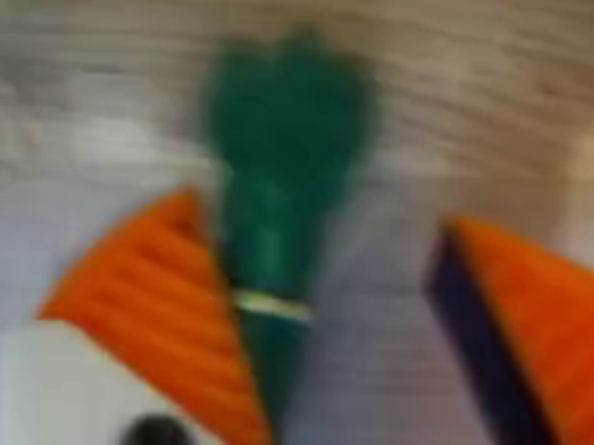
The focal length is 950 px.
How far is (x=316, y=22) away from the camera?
208mm

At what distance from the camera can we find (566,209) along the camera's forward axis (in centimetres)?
21.4

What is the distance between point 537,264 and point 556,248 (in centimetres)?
4.4

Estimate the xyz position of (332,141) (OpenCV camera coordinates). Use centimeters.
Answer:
(0.7, -1.7, 20.5)

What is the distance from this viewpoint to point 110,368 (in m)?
0.13

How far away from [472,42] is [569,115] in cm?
2.5

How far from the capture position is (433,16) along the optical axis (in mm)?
211

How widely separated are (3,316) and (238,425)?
98mm

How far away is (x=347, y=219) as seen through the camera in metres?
0.21

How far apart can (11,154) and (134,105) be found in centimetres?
2.9

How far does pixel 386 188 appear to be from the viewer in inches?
8.28

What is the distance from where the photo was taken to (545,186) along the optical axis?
21.4 centimetres

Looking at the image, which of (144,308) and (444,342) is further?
(444,342)

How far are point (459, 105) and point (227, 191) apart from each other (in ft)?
0.17

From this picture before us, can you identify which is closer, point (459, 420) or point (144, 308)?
point (144, 308)

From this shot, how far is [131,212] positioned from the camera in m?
0.20

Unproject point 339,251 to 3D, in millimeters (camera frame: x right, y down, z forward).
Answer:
(9, 6, 209)

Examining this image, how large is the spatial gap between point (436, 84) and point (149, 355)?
4.09 inches

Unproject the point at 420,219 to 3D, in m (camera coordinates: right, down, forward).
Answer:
(0.025, -0.001, 0.211)

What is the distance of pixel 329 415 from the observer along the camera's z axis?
0.686ft
